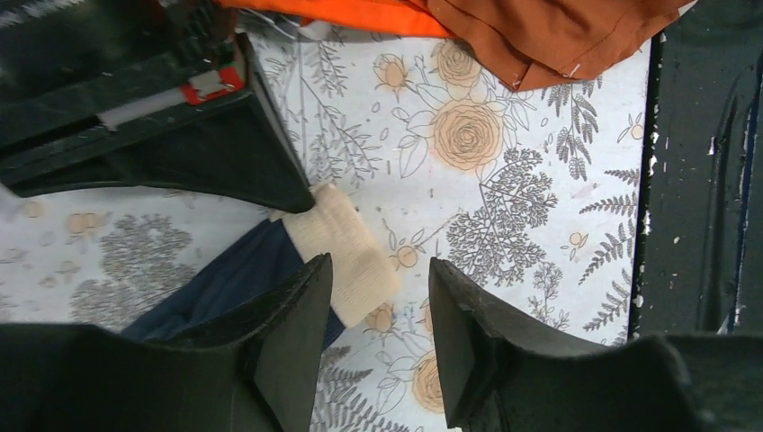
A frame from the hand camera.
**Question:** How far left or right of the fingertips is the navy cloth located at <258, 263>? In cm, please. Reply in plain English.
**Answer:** With respect to the gripper tips, the lateral displacement of the navy cloth located at <258, 263> is 6.6 cm to the left.

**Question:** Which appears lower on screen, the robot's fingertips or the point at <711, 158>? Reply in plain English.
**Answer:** In the photo, the robot's fingertips appear lower than the point at <711, 158>.

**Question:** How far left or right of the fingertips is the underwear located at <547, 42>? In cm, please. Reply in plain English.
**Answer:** With respect to the gripper tips, the lateral displacement of the underwear located at <547, 42> is 9.1 cm to the right.

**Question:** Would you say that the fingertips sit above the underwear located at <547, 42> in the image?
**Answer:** No.

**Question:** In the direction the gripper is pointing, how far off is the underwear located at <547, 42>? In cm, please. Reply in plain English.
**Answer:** Looking down the gripper's axis, the fingertips are behind the underwear located at <547, 42> by 12.6 cm.

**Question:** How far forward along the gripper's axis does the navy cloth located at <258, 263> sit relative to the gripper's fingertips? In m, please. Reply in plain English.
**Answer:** Measured along the approach axis, the fingertips are short of the navy cloth located at <258, 263> by 0.035 m.

